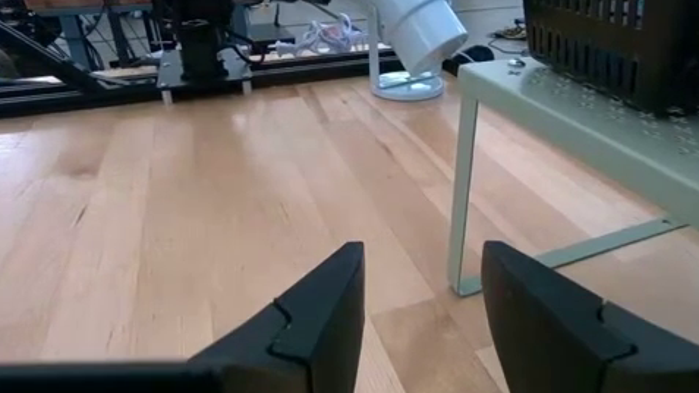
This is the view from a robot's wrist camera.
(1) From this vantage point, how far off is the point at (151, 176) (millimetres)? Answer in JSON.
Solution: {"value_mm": 474}
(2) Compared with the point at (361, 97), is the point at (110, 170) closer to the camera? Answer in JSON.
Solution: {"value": true}
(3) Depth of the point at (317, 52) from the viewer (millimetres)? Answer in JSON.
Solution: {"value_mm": 805}
